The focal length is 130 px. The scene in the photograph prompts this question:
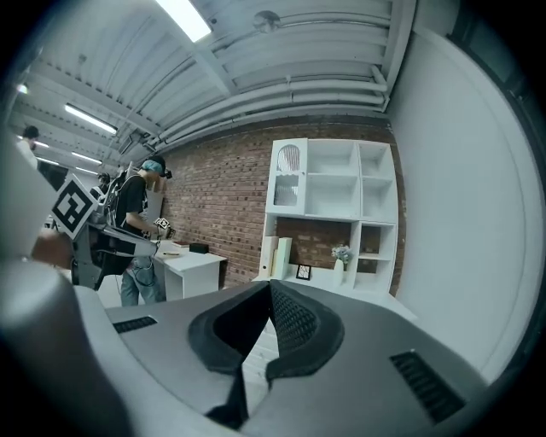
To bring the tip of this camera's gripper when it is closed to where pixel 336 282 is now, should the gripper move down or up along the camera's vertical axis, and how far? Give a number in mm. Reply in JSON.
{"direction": "down", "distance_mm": 456}

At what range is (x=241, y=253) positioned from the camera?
137.0cm

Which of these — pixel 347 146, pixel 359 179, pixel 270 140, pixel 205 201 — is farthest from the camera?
pixel 205 201

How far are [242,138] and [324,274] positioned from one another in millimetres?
1859

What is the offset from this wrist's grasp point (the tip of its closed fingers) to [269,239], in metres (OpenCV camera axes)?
(-0.013, 0.124, 0.862)

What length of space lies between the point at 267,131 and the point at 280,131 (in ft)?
0.56

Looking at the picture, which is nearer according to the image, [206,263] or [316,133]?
[206,263]

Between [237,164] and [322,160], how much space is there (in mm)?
1011

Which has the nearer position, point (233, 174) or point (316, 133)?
point (316, 133)

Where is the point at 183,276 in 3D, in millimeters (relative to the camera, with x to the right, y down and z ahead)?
(-706, 489, 864)

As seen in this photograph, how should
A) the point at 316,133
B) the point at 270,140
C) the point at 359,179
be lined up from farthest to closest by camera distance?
the point at 270,140, the point at 316,133, the point at 359,179

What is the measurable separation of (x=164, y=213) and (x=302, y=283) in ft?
7.99

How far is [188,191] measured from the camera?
175.0cm

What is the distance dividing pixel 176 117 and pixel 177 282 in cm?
269.3

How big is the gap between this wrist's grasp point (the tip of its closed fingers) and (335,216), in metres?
0.89

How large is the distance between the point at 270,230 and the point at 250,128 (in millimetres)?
1435

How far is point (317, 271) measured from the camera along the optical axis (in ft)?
3.39

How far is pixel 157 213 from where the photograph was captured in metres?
1.81

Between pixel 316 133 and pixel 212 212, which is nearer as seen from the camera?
pixel 316 133

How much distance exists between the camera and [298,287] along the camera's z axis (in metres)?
0.09

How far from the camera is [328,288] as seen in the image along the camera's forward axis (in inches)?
31.54

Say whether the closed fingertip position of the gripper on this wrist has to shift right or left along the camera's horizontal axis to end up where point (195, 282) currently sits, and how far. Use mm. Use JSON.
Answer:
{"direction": "left", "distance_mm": 671}

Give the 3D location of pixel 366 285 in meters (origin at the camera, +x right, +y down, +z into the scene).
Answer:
(0.750, 0.551, 0.817)

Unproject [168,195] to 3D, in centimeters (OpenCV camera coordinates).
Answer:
(-184.2, -37.8, 192.9)

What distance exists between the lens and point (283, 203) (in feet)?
3.19

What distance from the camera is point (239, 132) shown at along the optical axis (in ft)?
5.29

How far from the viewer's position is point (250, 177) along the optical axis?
1455 mm
